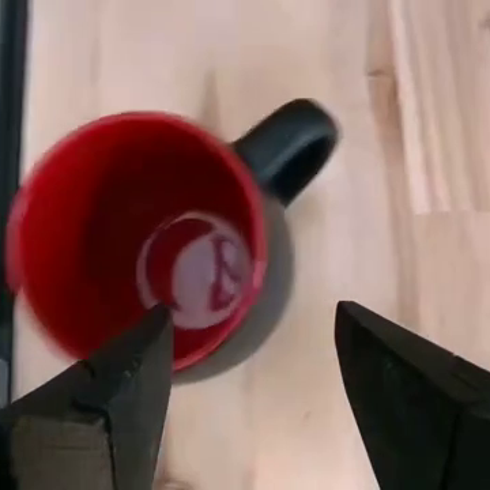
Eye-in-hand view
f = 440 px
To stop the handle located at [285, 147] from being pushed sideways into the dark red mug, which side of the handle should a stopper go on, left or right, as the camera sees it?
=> left
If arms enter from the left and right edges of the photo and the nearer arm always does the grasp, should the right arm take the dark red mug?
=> no
